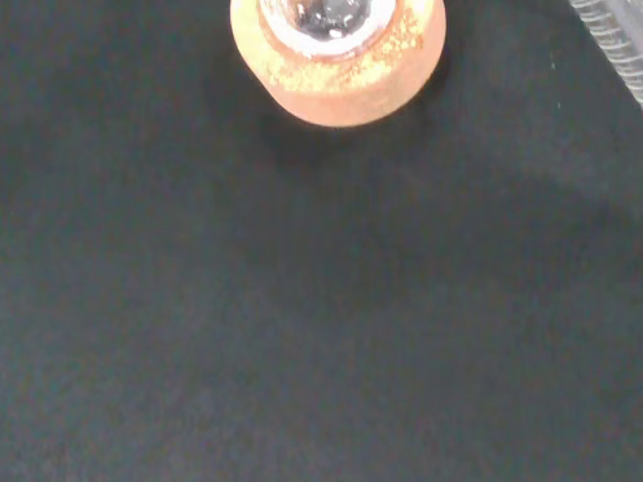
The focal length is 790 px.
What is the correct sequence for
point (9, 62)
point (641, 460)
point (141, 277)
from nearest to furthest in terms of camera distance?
point (641, 460) < point (141, 277) < point (9, 62)

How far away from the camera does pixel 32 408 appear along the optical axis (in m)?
0.318

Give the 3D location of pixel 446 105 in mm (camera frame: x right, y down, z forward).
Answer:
(48, -52, 304)

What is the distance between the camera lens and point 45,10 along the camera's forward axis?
0.364m

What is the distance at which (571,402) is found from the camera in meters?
0.267

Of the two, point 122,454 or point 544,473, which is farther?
point 122,454

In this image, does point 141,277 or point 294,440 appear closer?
point 294,440

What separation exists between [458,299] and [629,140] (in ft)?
0.275

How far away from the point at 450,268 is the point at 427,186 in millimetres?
33

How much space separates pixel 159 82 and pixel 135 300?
94 mm

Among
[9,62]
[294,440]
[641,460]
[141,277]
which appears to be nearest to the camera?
[641,460]

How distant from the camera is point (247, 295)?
30.7 centimetres

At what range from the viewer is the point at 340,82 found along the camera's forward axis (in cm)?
28.4

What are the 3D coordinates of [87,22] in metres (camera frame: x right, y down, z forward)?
(-0.103, -0.096, 0.357)

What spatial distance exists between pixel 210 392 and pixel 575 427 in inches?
5.23

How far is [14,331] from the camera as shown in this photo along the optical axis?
1.078 ft

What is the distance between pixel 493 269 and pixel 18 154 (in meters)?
0.209

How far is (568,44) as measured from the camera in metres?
0.298

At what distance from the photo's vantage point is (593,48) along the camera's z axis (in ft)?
0.969

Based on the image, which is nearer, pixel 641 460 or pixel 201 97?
pixel 641 460

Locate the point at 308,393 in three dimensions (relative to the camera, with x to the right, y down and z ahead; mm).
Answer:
(-5, 57, 291)

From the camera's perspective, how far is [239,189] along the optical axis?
318 mm

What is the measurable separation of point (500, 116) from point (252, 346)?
128 mm
